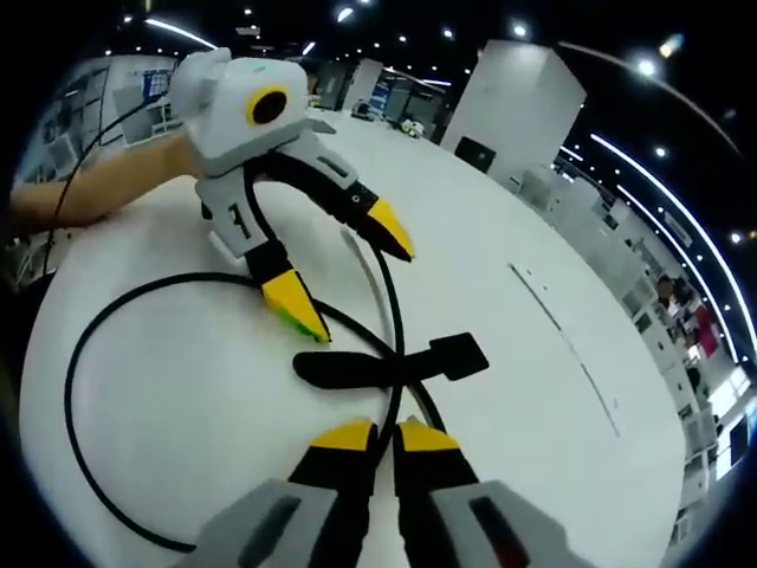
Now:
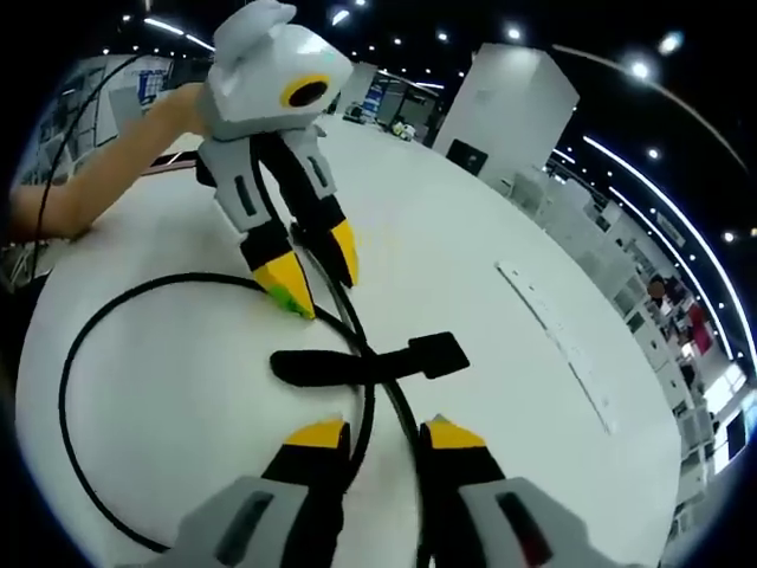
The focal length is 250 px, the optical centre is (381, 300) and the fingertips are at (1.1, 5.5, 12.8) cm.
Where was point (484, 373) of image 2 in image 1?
[501, 374]
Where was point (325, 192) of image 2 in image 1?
[348, 181]
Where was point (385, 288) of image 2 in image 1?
[404, 288]
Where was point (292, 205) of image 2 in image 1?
[315, 198]
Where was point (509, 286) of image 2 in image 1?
[523, 286]
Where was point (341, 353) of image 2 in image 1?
[366, 354]
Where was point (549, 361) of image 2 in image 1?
[561, 362]
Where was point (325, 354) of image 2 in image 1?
[351, 356]
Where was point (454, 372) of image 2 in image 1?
[475, 373]
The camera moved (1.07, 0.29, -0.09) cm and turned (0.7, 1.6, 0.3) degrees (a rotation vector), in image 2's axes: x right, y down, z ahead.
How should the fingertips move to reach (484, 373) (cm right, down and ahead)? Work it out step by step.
Match in image 1: (501, 374)
Lens distortion: too large to triangulate
Estimated depth ≈ 18.3 cm
Right of the camera ≈ 8.3 cm
Down from the camera ≈ 5.9 cm
Offset = (right, down, depth) − fingertips = (8.3, 5.9, 18.3) − (1.1, 5.5, 12.8) = (7.2, 0.4, 5.5) cm
Would the fingertips close on that exact spot? no
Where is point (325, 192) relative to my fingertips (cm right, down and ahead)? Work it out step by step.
Match in image 1: (348, 181)
Lens distortion: too large to triangulate
Estimated depth ≈ 16.4 cm
Right of the camera ≈ -4.0 cm
Down from the camera ≈ -7.8 cm
Offset = (right, down, depth) − fingertips = (-4.0, -7.8, 16.4) − (1.1, 5.5, 12.8) = (-5.1, -13.3, 3.6) cm
Would the fingertips close on that exact spot? no
